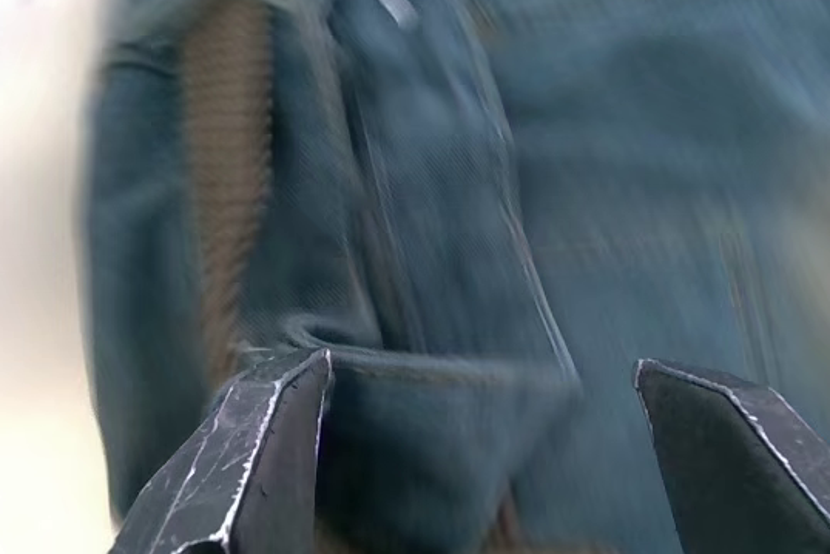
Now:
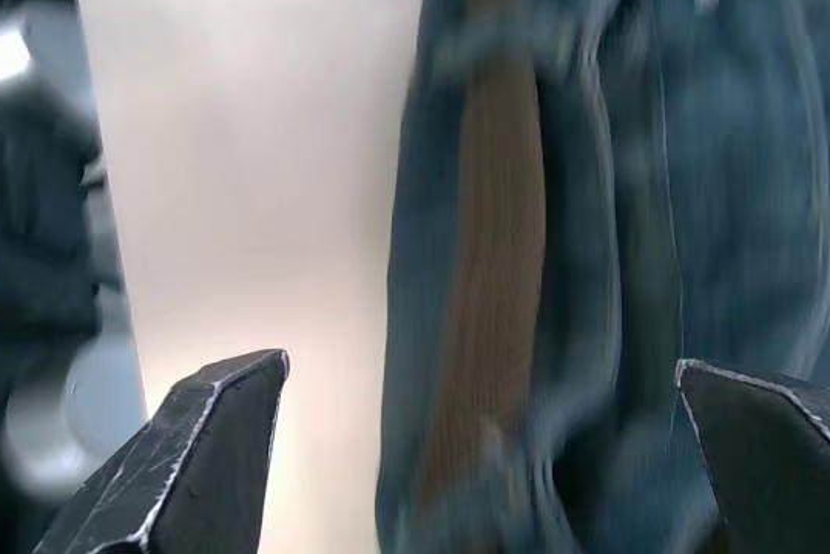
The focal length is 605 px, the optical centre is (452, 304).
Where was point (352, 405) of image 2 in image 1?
[48, 498]
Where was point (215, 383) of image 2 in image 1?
on the gripper
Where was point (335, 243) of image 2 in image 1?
[12, 314]
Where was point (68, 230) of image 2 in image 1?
out of view
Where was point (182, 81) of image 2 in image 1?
out of view
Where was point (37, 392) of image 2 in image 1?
out of view
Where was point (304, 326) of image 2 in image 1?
out of view
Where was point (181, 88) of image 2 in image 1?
out of view
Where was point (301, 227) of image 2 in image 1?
out of view
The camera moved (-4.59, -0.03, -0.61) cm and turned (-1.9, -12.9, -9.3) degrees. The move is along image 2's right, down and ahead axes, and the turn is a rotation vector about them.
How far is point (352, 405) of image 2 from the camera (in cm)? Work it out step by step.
In image 1: (48, 498)
Lens distortion: too large to triangulate
Depth by eye ~ 18.9 cm
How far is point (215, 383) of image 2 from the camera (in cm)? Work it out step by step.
In image 1: it moves with the camera, so can't triangulate
Depth by eye ~ 7.8 cm
